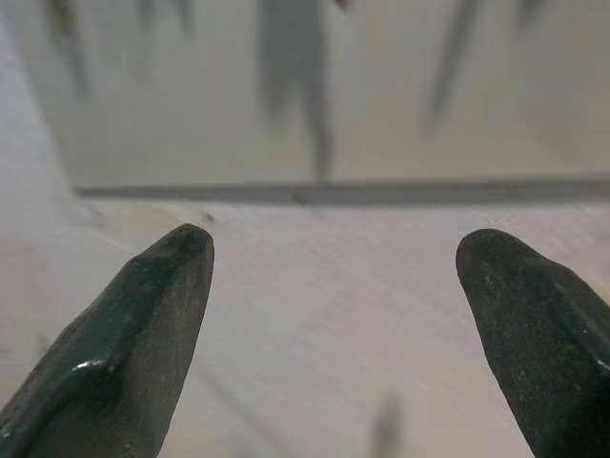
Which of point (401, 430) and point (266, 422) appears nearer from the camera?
point (401, 430)

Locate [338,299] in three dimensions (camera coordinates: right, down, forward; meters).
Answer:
(0.016, 0.034, 0.178)

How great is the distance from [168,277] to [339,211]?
0.09m

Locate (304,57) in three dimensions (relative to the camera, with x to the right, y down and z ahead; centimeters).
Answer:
(0.0, -5.6, 12.8)

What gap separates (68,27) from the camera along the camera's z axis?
0.15 meters

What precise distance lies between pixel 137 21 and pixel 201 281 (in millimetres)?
110

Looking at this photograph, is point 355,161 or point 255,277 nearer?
point 355,161

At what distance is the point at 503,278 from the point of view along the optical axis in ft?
0.26

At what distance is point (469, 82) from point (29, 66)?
7.23 inches

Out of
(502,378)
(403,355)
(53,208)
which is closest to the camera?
(502,378)

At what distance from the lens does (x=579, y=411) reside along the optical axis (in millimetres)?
58

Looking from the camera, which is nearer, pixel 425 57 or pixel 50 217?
pixel 425 57

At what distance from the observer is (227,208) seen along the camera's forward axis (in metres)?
0.17

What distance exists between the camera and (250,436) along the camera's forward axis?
0.26 metres

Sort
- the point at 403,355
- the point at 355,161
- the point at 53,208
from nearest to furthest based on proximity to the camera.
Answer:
1. the point at 355,161
2. the point at 403,355
3. the point at 53,208

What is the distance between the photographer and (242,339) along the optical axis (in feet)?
0.71

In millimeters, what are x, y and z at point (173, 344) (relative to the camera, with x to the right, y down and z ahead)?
(-24, 23, 72)

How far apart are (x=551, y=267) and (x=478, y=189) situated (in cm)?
6.1

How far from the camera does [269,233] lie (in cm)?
17.4

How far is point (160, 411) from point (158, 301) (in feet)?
0.07

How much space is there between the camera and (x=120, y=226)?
207mm

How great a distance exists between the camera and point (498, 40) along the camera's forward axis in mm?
107

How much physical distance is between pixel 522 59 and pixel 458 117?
0.073 feet
